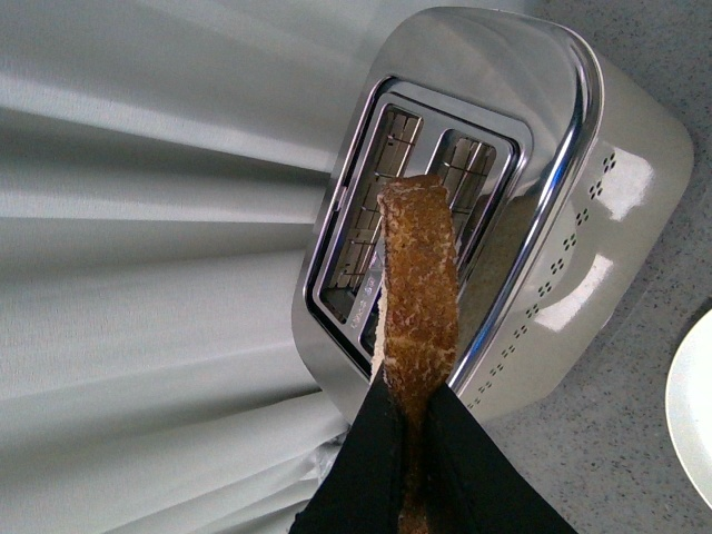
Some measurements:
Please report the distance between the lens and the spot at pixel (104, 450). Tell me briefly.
From where the picture was taken, the spot at pixel (104, 450) is about 39.0 cm away.
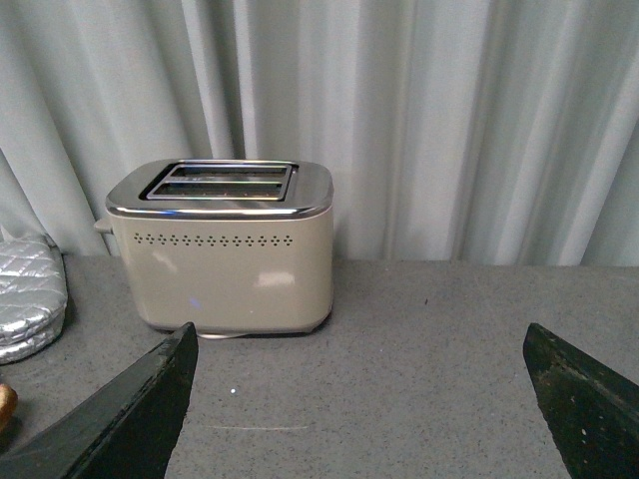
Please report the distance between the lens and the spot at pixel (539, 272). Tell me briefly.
From where the picture was taken, the spot at pixel (539, 272) is about 62.5 cm away.
